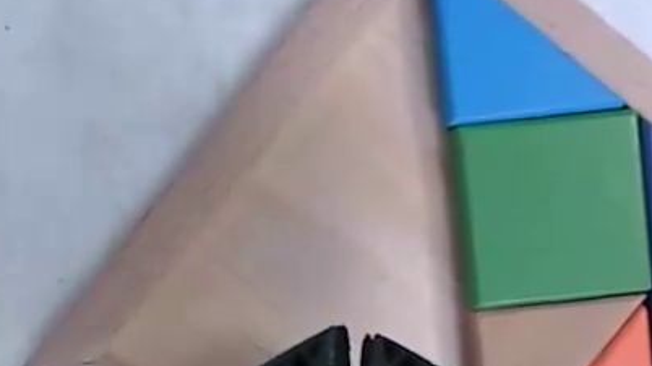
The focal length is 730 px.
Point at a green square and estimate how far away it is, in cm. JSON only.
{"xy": [550, 187], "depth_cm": 13.9}
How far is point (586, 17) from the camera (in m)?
0.140
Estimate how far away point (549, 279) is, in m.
0.140
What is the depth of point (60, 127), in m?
0.143
